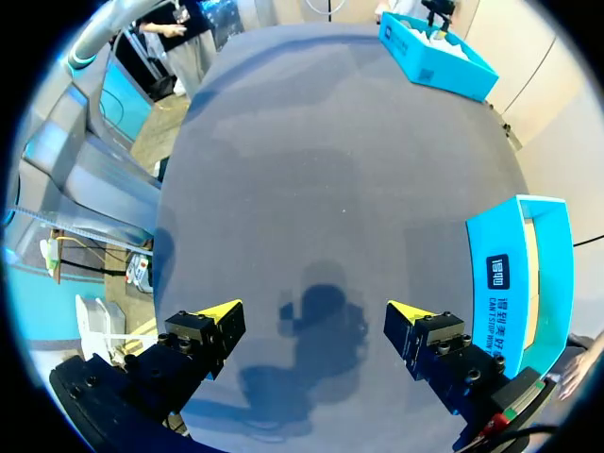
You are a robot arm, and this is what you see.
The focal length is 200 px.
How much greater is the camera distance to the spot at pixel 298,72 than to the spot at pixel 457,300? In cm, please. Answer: About 13.6 centimetres.
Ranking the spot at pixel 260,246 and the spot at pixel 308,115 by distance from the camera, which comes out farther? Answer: Farther: the spot at pixel 308,115
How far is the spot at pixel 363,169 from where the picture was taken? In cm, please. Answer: 33.5 centimetres from the camera.
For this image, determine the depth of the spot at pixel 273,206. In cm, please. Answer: Close to 32.9 centimetres.
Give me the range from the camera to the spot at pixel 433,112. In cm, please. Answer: About 36.2 centimetres.
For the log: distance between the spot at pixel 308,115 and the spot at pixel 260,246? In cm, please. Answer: Approximately 28.6 centimetres.
